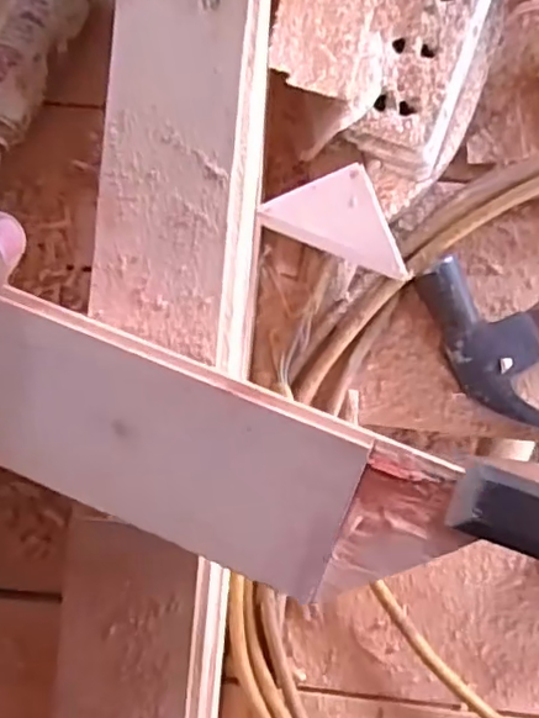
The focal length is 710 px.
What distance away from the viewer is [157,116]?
29.9cm

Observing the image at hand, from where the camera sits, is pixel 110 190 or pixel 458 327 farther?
pixel 458 327

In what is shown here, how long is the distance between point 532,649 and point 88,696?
27.0cm

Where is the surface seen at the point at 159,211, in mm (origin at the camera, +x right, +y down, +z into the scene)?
(-45, -60, 296)

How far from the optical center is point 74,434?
9.50 inches

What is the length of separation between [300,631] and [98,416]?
0.809ft

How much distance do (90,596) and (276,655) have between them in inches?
6.52

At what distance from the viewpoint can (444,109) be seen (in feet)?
1.266

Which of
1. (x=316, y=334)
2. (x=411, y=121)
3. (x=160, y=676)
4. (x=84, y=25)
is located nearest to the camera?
(x=160, y=676)

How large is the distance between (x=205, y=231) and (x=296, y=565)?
14.2cm

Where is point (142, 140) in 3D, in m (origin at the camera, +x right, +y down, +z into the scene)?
(-0.052, -0.090, 0.298)

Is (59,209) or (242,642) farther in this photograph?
(242,642)

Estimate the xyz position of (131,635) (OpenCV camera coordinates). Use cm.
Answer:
(-5.6, 11.3, 28.3)

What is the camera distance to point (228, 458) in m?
0.233

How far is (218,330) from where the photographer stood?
29.2 cm

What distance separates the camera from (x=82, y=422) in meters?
0.240

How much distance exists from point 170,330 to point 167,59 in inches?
4.40

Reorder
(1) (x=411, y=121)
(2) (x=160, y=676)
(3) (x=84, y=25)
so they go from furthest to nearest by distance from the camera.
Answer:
(1) (x=411, y=121) > (3) (x=84, y=25) > (2) (x=160, y=676)

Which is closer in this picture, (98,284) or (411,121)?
(98,284)

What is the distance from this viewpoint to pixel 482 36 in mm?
408

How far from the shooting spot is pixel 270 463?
23.2 cm

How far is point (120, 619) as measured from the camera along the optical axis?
28.4 centimetres

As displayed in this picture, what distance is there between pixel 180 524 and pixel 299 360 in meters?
0.200
